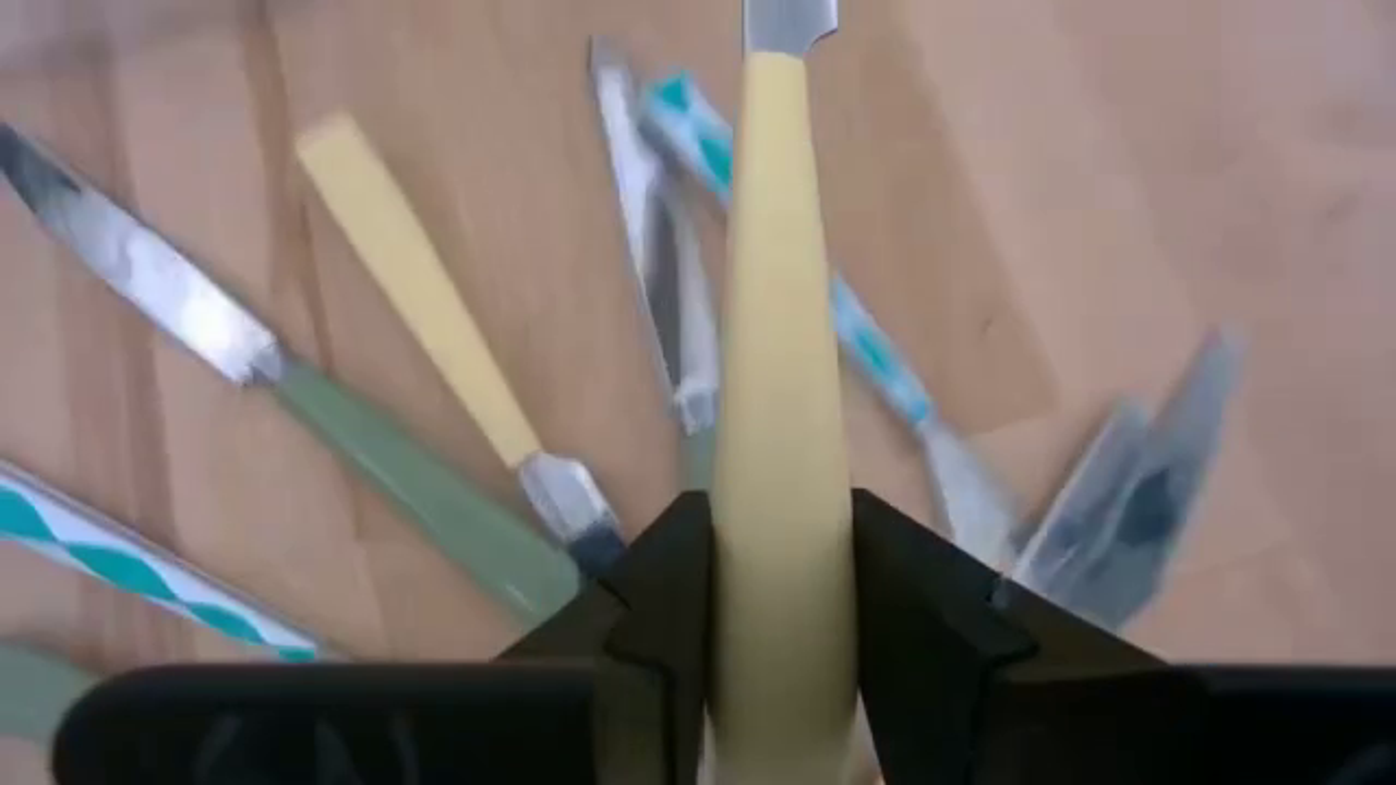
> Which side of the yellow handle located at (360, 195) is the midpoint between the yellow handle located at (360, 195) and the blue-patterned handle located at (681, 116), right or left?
right
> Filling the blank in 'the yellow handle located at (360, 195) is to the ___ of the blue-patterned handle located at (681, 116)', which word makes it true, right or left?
left
